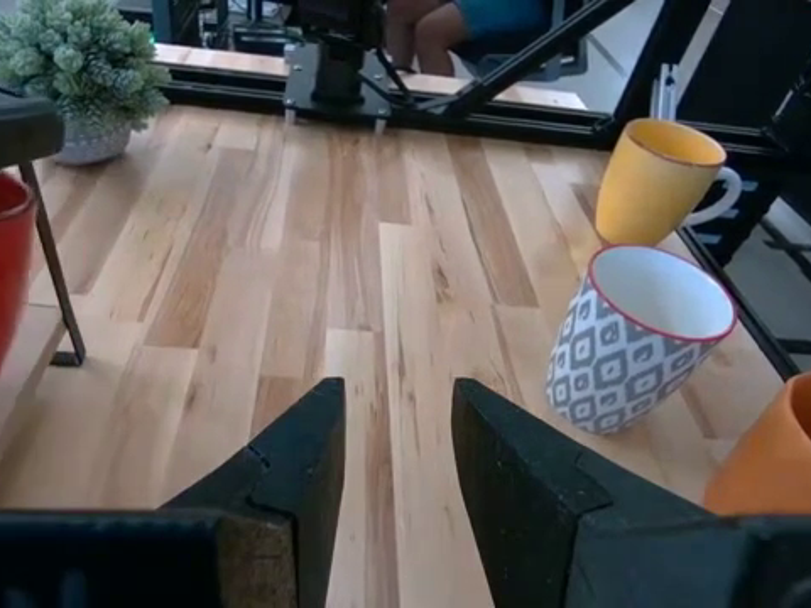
Prompt: Could you work out how the pale handle seen at x=734, y=184 must move to reach the patterned mug seen at x=641, y=336, in terms of the camera's left/right, up/down and forward/back? I need it in meters.
Response: 0.194 metres to the left, 0.130 metres down, 0.205 metres back

Prompt: if the fingers only open to 0.034 metres, is the patterned mug seen at x=641, y=336 too wide for them? Yes or no?
Response: yes

